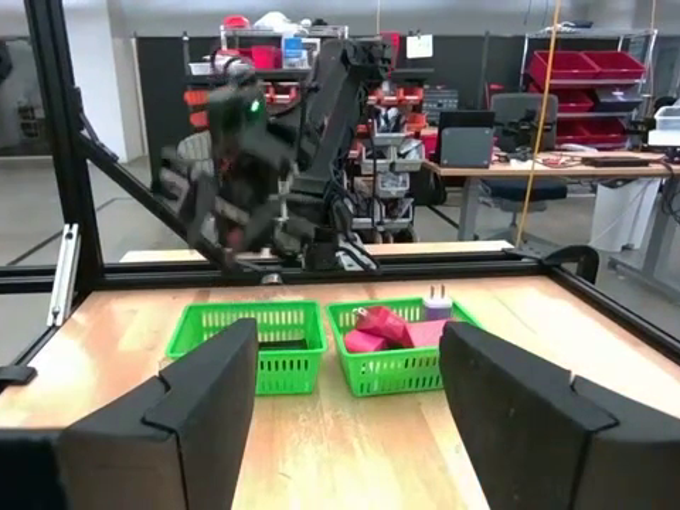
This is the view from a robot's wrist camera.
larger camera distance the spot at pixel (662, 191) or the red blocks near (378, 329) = the spot at pixel (662, 191)
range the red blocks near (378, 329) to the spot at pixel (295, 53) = 2.12 m
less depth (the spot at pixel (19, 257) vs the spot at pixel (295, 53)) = the spot at pixel (295, 53)
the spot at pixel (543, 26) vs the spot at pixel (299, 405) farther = the spot at pixel (543, 26)
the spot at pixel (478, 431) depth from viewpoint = 0.09 m
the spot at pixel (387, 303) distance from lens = 0.53 m
